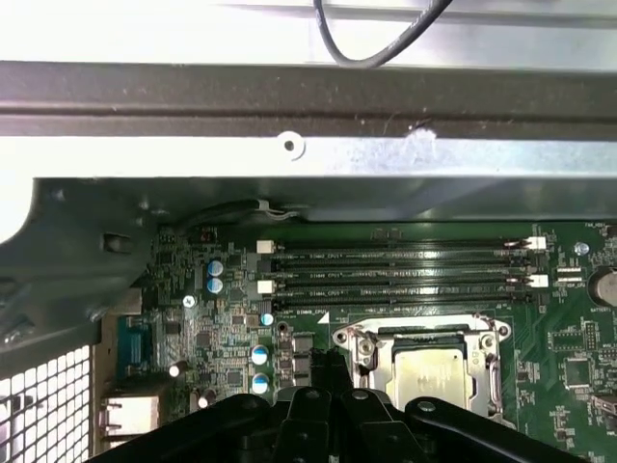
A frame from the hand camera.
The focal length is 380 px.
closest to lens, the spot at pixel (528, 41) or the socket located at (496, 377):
the socket located at (496, 377)
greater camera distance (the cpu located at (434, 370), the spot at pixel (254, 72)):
the cpu located at (434, 370)
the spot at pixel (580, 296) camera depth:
22.7 centimeters
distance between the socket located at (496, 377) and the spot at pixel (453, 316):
4.1 centimeters
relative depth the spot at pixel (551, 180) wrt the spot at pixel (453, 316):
-14.7 centimeters
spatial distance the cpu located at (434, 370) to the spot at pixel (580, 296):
10.4 centimeters
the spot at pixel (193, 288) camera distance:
21.0 centimeters
